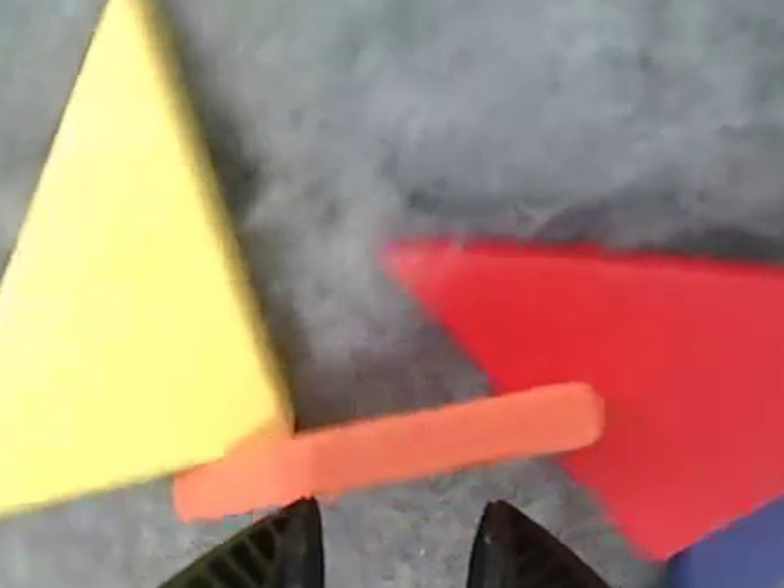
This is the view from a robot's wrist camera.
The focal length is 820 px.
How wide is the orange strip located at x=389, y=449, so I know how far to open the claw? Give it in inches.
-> 0.4 inches
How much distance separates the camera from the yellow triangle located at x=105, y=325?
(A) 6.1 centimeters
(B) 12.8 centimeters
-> B
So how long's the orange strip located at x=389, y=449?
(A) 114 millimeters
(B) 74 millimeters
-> B
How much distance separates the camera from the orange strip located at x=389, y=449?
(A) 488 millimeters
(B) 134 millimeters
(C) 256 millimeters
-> B
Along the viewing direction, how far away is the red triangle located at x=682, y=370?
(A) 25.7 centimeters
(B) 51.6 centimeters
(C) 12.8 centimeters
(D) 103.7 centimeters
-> C
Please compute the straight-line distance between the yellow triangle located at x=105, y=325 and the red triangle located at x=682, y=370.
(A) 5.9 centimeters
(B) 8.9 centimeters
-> B
